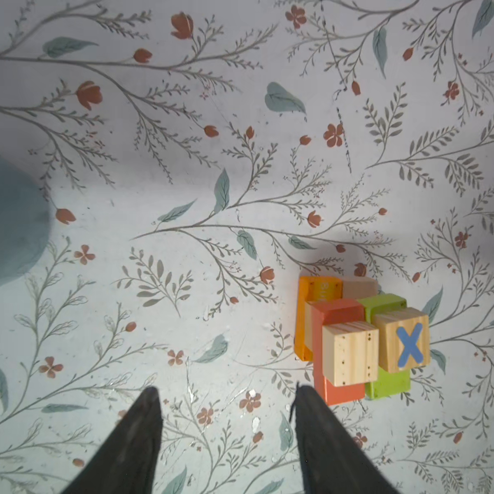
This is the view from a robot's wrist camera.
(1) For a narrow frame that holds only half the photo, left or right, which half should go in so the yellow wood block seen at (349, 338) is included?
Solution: right
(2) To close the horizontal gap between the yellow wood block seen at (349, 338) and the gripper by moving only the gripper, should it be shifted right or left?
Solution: right
